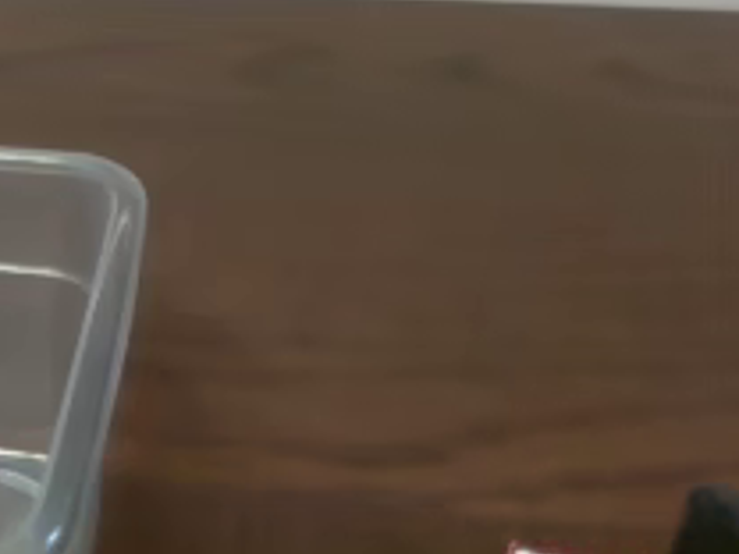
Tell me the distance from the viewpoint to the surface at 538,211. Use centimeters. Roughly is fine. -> 46 cm
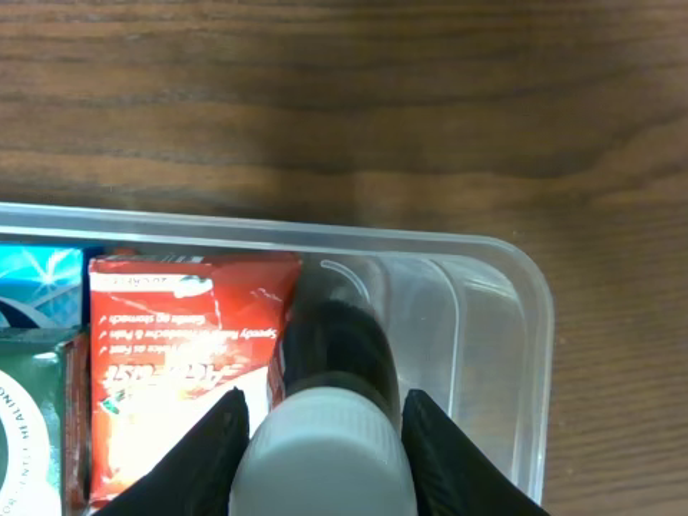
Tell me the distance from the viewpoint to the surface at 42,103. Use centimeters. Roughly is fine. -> 17 cm
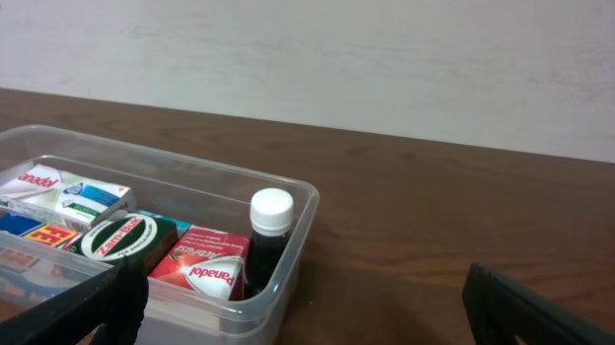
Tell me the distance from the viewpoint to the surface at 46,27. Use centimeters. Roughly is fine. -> 58 cm
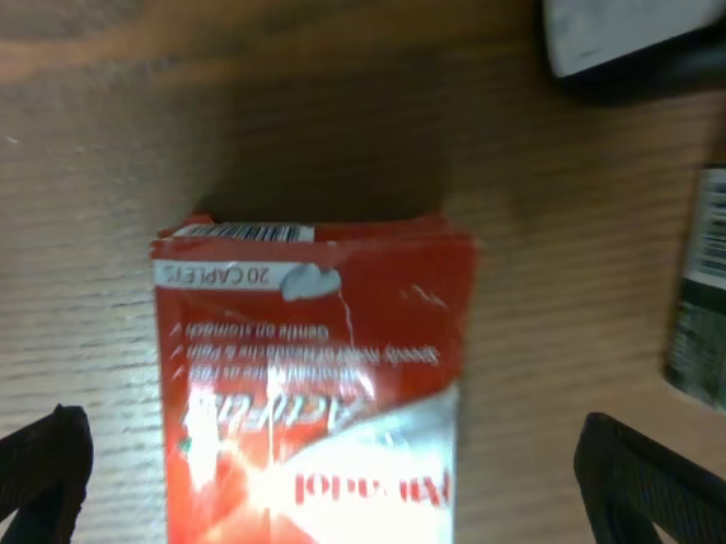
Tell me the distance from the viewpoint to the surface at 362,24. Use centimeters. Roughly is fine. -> 13 cm
